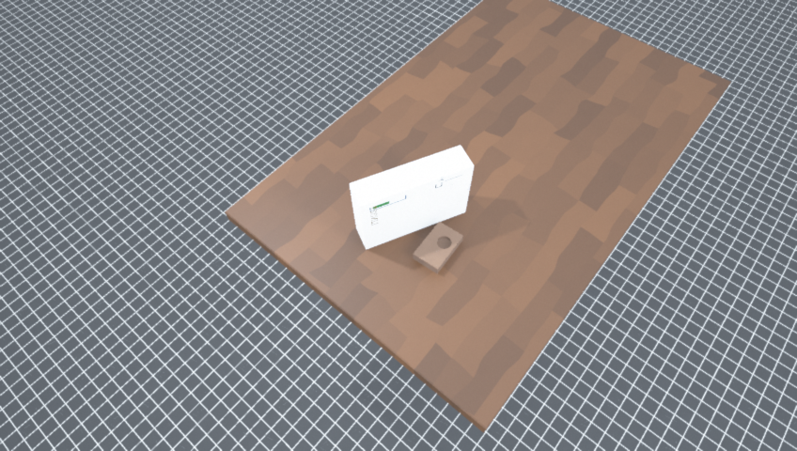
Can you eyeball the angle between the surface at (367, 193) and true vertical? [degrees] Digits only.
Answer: 90
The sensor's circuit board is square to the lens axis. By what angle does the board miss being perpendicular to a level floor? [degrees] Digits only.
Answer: 58
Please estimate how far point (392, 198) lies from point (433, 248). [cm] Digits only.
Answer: 13
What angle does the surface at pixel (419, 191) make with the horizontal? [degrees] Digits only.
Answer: 90
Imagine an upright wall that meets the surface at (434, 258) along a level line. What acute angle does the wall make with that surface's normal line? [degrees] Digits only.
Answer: 0
